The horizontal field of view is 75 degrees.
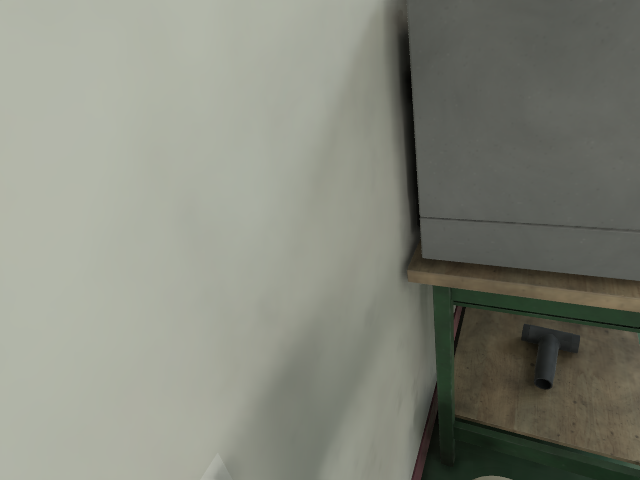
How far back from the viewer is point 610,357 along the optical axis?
1.432 metres

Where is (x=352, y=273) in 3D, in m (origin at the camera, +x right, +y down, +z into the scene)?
(0.055, 0.057, 0.706)

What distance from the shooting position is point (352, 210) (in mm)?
682

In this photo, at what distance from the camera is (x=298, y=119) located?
0.501 meters

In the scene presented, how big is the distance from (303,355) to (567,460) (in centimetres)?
109.5

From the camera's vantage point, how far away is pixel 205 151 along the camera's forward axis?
363 millimetres

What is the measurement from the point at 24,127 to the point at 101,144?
4.7 centimetres

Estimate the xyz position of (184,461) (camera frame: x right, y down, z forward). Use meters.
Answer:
(-0.122, 0.200, 0.373)

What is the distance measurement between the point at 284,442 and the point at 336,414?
0.175 m

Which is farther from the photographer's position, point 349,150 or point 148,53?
point 349,150

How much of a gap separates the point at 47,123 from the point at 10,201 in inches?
1.98

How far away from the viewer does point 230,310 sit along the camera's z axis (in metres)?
0.414

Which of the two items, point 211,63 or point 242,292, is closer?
point 211,63

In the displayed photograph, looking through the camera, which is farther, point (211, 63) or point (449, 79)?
point (449, 79)

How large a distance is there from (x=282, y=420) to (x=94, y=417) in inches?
11.28

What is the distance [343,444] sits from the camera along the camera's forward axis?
2.427 feet

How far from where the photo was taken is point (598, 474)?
46.72 inches

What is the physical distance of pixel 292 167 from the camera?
498 mm

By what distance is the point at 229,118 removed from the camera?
15.27 inches

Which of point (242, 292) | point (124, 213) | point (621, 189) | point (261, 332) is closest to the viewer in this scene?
point (124, 213)

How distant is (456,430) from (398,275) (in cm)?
70.2

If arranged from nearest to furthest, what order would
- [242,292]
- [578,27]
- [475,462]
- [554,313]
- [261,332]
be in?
[242,292] < [261,332] < [578,27] < [554,313] < [475,462]

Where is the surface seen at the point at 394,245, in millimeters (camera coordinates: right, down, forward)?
(166, 12, 922)
